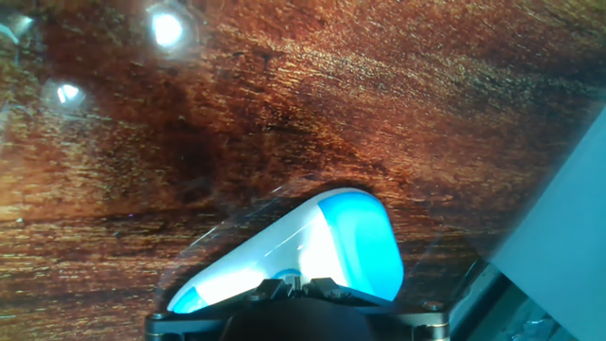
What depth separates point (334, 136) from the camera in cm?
26.5

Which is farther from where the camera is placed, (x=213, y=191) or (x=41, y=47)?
(x=213, y=191)

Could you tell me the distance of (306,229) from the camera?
0.862 ft

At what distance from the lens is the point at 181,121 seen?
21.1cm

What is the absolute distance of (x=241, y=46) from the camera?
0.676ft

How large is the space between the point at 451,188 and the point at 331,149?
0.458 feet

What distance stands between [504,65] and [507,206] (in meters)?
0.170

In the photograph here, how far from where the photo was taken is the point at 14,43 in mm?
162

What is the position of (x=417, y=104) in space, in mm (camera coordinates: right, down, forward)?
(74, -41, 285)

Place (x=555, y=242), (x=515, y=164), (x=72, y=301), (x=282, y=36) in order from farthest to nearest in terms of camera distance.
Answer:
(x=555, y=242) → (x=515, y=164) → (x=72, y=301) → (x=282, y=36)

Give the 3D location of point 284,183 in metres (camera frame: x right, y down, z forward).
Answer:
(-0.013, 0.010, 0.265)

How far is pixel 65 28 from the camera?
16.8 cm

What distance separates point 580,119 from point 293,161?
0.993ft

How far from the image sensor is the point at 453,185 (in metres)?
0.356

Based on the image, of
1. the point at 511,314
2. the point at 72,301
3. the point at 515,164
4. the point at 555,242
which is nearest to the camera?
the point at 72,301

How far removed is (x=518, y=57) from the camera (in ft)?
1.014

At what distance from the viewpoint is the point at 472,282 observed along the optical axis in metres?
0.477

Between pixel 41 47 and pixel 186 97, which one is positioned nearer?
pixel 41 47

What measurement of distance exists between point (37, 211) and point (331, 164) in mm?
163

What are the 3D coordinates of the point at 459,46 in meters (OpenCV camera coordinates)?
(0.098, -0.076, 0.275)

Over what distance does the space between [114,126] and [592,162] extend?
0.465m

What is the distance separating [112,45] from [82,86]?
22 mm

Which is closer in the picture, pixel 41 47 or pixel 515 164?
pixel 41 47
